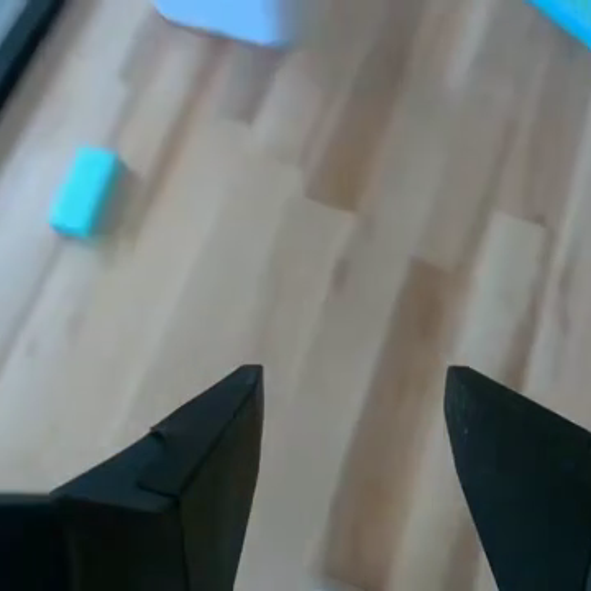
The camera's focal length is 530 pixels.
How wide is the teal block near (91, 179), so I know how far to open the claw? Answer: Around 3.1 cm.
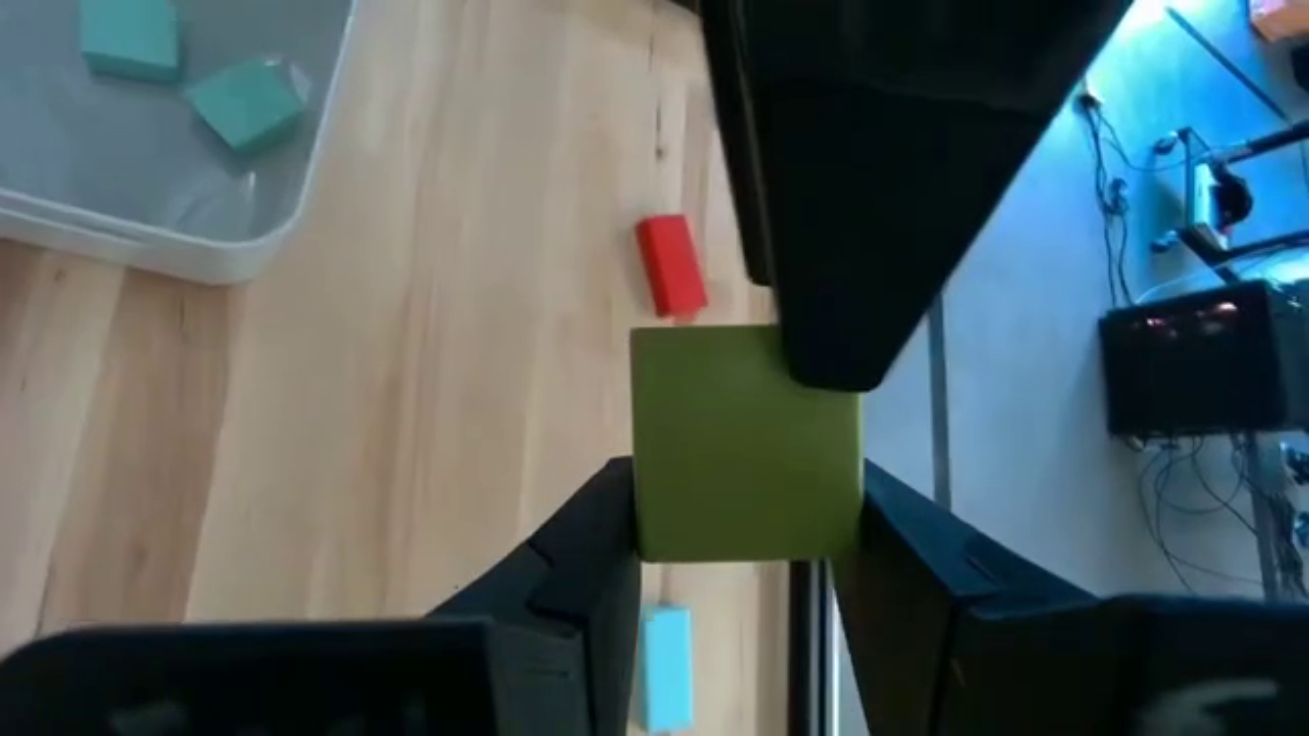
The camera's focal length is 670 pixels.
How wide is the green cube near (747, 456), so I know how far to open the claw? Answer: Around 2.9 cm.
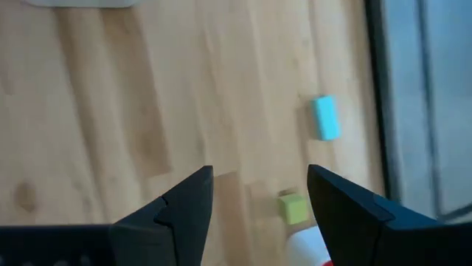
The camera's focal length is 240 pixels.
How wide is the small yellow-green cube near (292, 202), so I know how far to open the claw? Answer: Around 3.8 cm.
